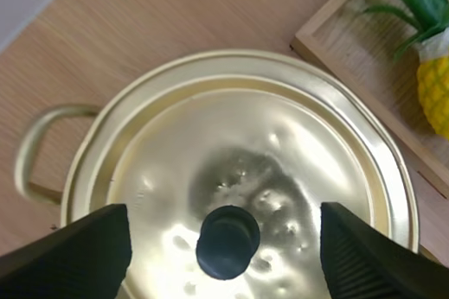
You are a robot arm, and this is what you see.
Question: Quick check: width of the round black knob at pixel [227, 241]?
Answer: About 2.4 cm across.

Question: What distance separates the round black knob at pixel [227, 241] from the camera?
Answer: 13.6 cm, roughly.

